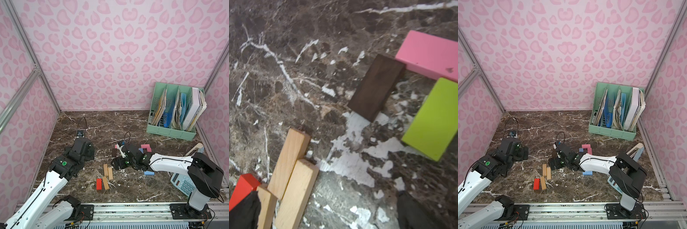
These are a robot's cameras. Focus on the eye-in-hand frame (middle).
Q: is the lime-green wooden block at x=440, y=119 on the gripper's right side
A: Yes
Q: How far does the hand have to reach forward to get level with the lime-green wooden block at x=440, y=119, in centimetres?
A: 4.5 centimetres
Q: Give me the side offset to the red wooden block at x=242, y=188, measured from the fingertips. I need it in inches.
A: Left 4.5 inches
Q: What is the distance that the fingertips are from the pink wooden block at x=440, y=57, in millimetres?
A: 142 millimetres
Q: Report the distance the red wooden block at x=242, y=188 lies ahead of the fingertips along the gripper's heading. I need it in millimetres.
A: 71 millimetres
